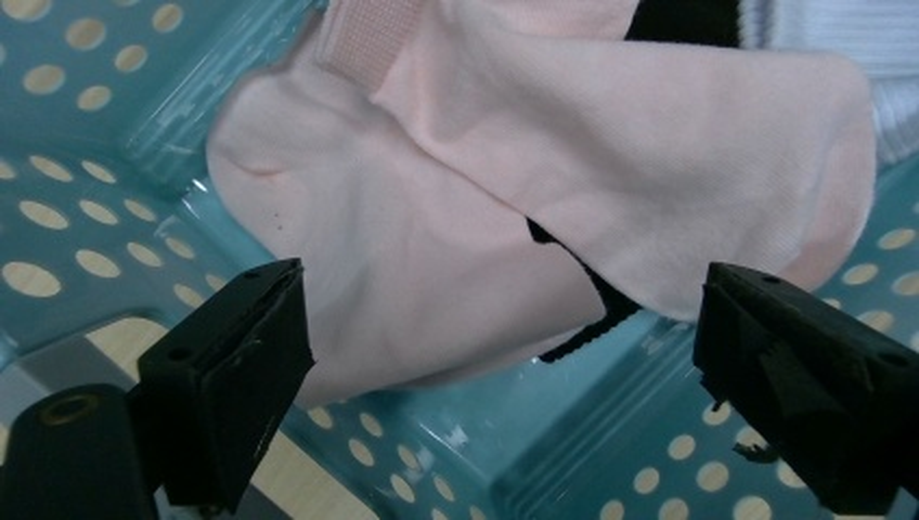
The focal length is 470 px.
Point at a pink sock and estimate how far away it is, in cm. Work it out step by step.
Position in the image: (456, 217)
Opposite edges: (246, 226), (862, 74)
Size in the image = √((862 - 246)² + (226 - 74)²) = 634 px
Real size ≈ 17.8 cm
Distance = focal length × real size / size in the image = 470 × 17.8 / 634 = 13.2 cm
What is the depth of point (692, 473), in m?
0.135
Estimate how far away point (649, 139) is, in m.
0.116
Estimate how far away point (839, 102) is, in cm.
11.8
